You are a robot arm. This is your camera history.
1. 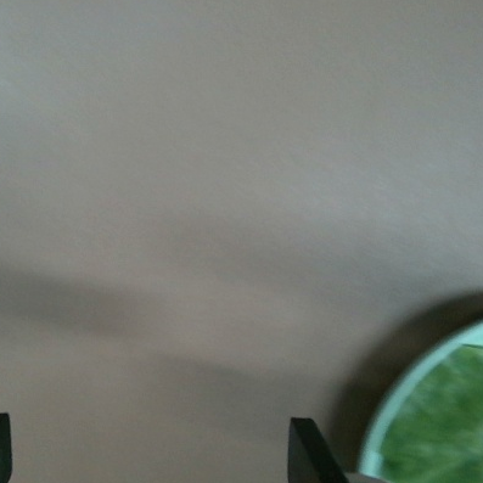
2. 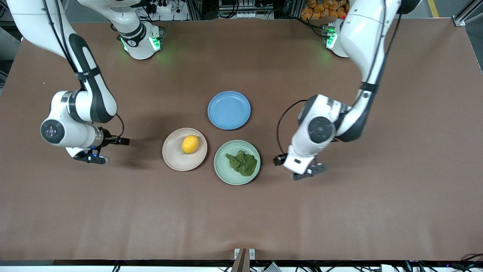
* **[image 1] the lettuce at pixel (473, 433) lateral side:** right
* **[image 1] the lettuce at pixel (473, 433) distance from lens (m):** 0.252
